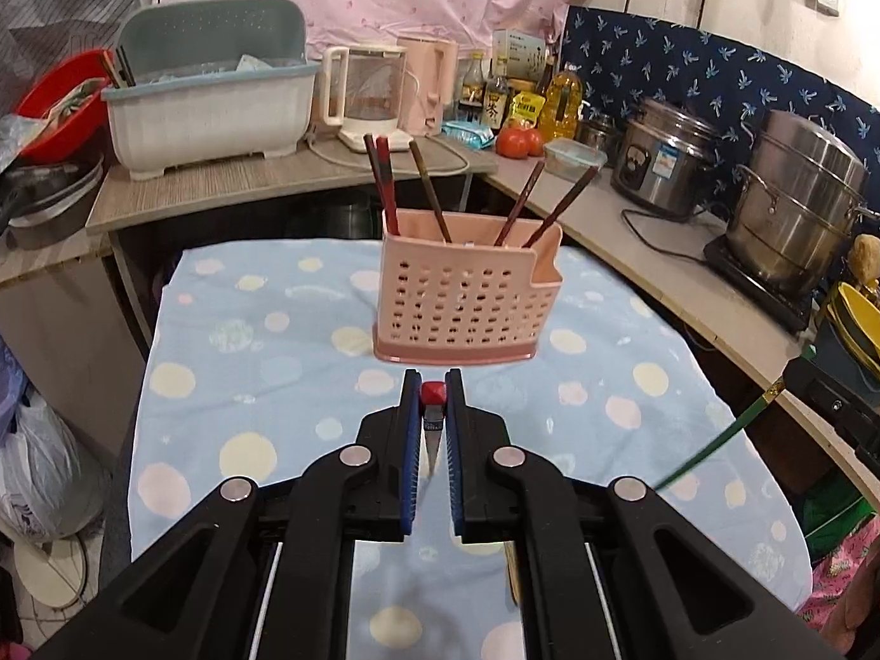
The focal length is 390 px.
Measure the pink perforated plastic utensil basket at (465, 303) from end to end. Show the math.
Real size: about 16.2 cm
Opposite edges: (462, 365), (475, 214)
Size in the image = sqrt((475 - 462)^2 + (365 - 214)^2) = 152 px
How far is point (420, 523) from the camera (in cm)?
26.6
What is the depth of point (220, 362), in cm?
35.9
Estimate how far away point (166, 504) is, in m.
0.22
